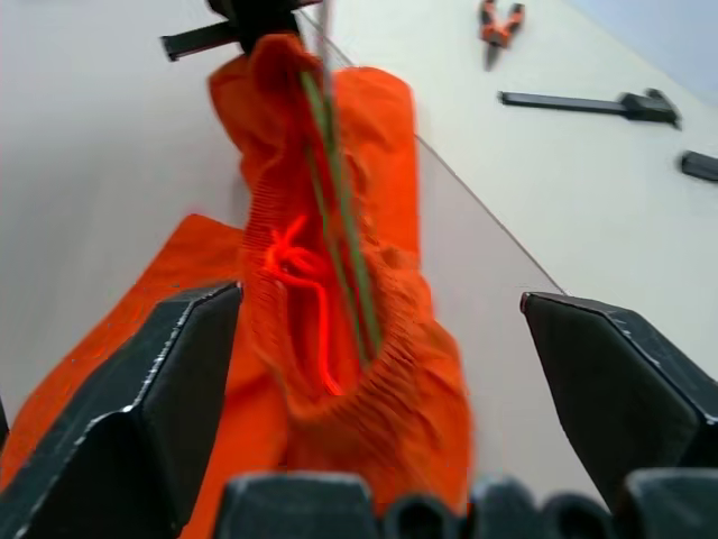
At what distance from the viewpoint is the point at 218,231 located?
331 mm

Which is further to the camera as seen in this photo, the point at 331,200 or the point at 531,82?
the point at 531,82

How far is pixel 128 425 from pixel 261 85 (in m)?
0.22

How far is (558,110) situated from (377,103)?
212 millimetres

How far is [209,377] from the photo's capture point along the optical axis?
3.09 inches

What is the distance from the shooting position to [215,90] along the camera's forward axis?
0.29 m

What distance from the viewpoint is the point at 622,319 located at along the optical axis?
0.242ft

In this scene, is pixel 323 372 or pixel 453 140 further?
pixel 453 140

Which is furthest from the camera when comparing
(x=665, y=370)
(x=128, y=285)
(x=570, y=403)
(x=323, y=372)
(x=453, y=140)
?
(x=453, y=140)

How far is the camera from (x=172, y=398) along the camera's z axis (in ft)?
0.21

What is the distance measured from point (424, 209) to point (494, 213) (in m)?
0.06

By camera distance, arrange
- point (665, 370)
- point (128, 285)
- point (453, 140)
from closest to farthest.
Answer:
point (665, 370), point (128, 285), point (453, 140)

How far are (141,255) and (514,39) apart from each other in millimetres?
502

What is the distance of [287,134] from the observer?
0.25 m

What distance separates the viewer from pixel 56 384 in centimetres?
25.5

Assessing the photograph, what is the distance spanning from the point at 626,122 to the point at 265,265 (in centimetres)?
46.1

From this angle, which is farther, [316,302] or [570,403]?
[316,302]

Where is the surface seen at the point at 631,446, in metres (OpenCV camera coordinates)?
(0.042, 0.028, 0.067)

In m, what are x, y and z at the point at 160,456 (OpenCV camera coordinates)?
(-0.026, 0.026, 0.061)

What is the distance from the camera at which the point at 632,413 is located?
67mm

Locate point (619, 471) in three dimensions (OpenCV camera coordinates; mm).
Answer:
(42, 32, 69)

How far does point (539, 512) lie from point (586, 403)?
30 mm

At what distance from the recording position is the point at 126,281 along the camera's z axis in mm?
315
